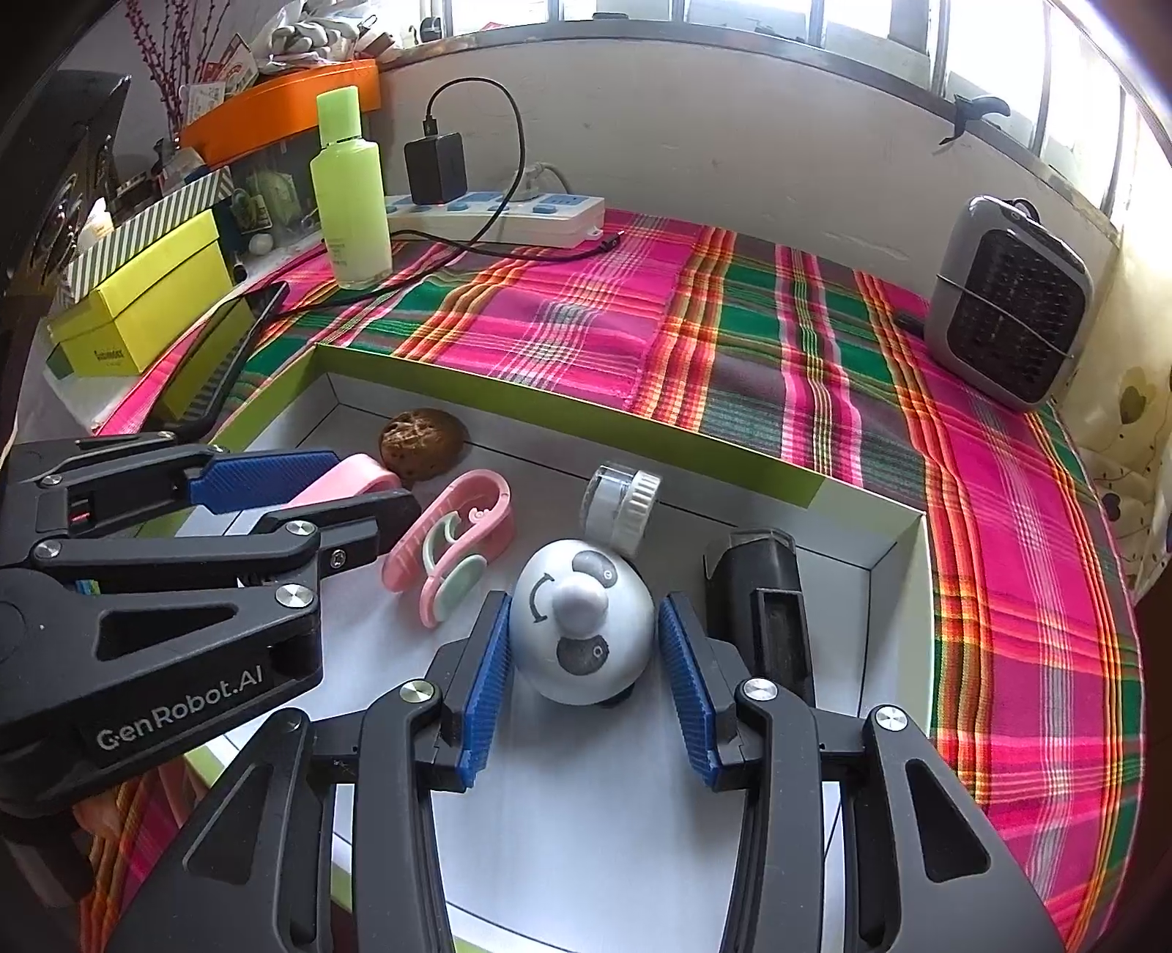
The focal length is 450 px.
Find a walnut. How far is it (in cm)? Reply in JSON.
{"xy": [423, 443], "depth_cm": 14.2}
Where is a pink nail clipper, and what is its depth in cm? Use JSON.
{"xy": [454, 546], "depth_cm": 12.1}
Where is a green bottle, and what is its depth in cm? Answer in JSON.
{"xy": [351, 194], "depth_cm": 22.1}
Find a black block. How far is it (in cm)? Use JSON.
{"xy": [762, 594], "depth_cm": 10.6}
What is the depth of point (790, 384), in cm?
19.5
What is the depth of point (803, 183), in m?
0.344
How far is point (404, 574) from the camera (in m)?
0.125
